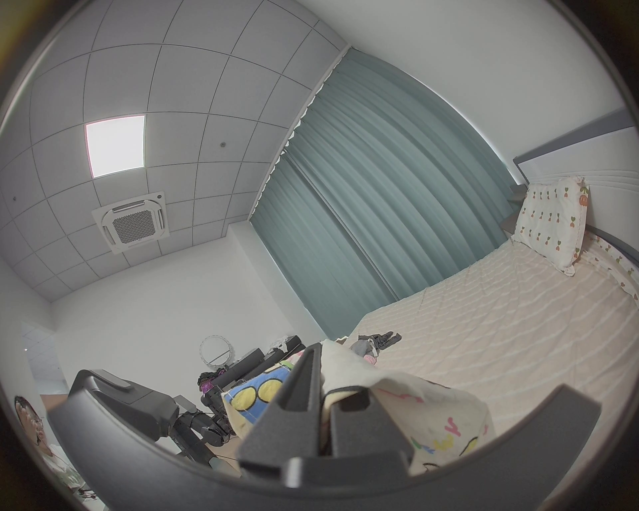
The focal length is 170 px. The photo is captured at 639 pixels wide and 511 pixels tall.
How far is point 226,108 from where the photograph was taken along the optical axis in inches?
49.94

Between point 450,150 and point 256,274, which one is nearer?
point 450,150

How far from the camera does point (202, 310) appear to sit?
7.879 feet

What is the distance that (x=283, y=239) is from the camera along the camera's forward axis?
9.441 feet

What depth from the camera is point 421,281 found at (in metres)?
1.671

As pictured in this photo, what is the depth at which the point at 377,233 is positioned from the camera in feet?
6.019

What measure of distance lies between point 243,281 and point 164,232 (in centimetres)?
158.6

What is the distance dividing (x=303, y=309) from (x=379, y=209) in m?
2.168

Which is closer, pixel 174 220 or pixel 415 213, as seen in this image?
pixel 415 213

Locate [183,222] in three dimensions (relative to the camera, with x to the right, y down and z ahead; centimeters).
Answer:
(-207.4, -51.5, 218.8)

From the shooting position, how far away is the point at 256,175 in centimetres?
246.0

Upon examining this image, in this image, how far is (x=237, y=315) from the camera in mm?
2679

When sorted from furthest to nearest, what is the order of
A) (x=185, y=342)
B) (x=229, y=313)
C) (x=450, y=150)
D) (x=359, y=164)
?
(x=229, y=313) → (x=185, y=342) → (x=359, y=164) → (x=450, y=150)

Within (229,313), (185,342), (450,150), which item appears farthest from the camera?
(229,313)

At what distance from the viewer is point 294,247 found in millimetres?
2767

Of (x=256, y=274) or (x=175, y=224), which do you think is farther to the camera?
(x=256, y=274)

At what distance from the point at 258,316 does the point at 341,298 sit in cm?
151.7

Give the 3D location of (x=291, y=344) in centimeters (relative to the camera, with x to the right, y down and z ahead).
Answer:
(-45.6, 145.4, 260.5)

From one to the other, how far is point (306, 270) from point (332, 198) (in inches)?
48.30

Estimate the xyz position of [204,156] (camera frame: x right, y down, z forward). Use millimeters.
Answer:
(-1324, -1149, 1595)

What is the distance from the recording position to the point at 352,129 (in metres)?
1.597

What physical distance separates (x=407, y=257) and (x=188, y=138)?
102.92 inches

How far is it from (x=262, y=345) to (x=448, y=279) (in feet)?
9.175
